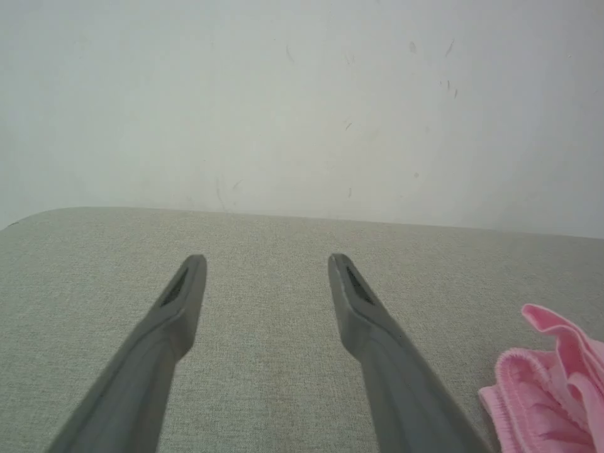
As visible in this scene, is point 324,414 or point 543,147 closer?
point 324,414

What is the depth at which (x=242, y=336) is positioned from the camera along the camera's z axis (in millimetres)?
249

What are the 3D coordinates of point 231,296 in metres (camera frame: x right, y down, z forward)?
(-0.066, 0.065, 0.288)

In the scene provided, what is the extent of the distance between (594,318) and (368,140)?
402mm

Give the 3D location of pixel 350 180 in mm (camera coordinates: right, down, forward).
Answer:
(93, -91, 624)

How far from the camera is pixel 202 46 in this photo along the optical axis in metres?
0.484

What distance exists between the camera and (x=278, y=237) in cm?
40.1

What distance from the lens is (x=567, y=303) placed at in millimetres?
340

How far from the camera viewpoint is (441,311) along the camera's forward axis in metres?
0.302

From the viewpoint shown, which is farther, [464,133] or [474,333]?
[464,133]

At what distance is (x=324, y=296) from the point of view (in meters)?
0.302

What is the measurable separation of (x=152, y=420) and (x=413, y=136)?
61.5 centimetres

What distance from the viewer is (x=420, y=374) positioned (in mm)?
64

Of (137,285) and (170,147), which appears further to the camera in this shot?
(170,147)

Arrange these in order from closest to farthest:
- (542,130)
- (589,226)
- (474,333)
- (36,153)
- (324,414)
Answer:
(324,414) < (474,333) < (36,153) < (542,130) < (589,226)

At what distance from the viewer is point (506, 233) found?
516 mm

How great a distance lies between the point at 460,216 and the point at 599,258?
24.7cm

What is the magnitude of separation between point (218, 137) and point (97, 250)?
0.987ft

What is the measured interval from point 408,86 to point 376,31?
0.106 m

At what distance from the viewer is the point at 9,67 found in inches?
18.24

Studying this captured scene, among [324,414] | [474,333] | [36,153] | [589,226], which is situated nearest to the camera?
[324,414]

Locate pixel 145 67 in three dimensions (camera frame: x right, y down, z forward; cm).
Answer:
(-25.9, -26.4, 48.9)

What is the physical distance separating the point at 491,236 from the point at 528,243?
52 mm
